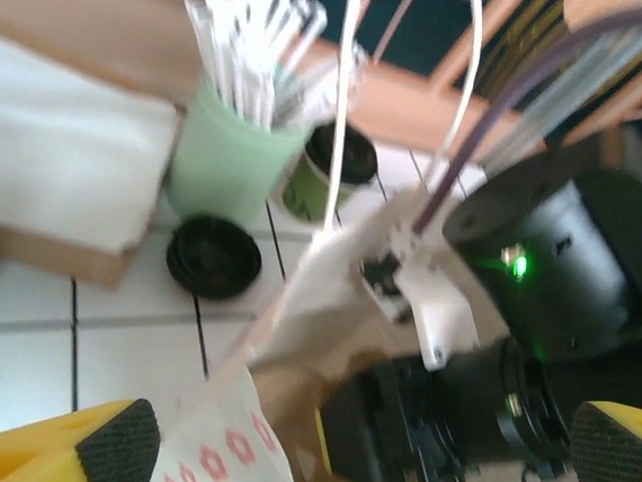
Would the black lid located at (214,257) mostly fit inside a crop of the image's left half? yes
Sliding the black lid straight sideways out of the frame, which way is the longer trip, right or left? right
